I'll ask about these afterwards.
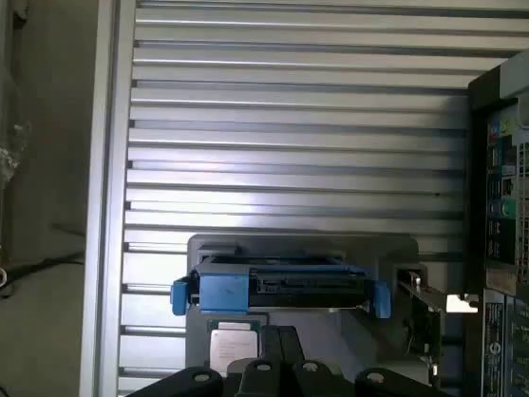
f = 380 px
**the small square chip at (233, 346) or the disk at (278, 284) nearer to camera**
the disk

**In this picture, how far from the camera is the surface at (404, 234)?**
0.358 m

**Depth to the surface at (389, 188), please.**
0.359 m

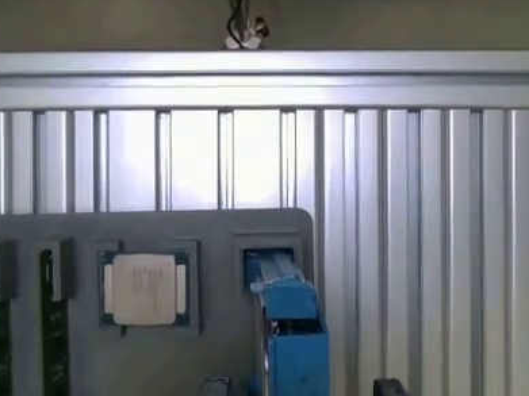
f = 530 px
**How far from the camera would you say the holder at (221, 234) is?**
0.331 m

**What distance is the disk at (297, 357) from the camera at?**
0.177 m

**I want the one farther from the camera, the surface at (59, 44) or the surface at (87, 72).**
the surface at (59, 44)

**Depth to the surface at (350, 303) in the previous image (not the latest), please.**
0.205 m

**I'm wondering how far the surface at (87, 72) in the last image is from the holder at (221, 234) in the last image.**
0.134 m

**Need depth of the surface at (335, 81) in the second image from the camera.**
0.339 m

